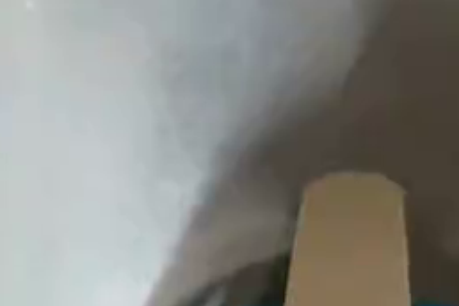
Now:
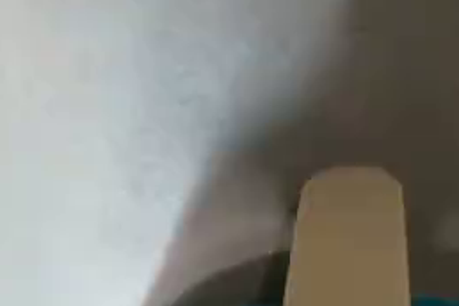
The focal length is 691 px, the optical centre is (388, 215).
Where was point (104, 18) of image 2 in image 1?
[134, 157]
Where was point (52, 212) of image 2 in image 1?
out of view
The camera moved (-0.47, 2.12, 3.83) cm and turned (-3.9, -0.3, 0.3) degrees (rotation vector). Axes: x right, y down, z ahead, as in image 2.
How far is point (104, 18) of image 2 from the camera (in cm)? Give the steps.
Same point in image 1: (134, 157)
Lens distortion: small
Corrected for the turn = (134, 157) rotated by (3.9, 0.3, -0.3) degrees = (136, 111)
Parallax in y = 111 - 18 = 93 px
Pixels from centre = 111 - 215 = -104 px
Depth = (focal length * move down - pixels from centre * move ahead) / parallax = (691 * 2.12 - (-104) * 3.83) / 93 = (1464.92 - (-398.32)) / 93 = 1863.24 / 93 = 20.0 cm
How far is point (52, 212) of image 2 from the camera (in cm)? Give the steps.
Same point in image 1: out of view, so can't triangulate
Depth by eye: about 24.5 cm
